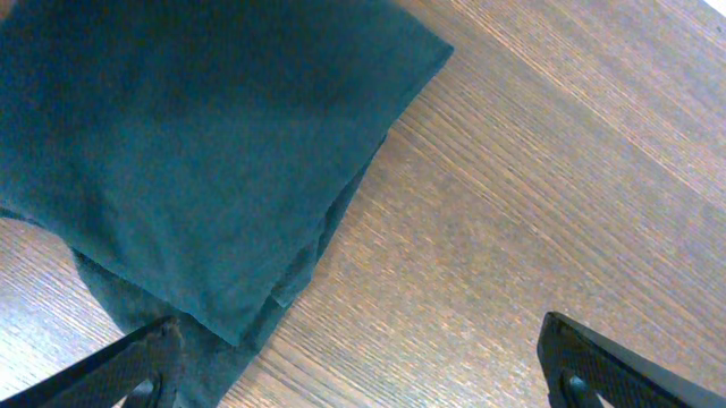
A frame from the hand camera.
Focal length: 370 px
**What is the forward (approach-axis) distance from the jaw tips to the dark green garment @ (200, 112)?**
14.5cm

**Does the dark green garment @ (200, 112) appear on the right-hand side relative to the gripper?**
no

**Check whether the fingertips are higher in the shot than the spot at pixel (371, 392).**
yes

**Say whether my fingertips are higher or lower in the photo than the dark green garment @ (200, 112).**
lower

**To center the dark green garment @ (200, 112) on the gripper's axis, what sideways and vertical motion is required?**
left by 9.5cm and up by 2.6cm

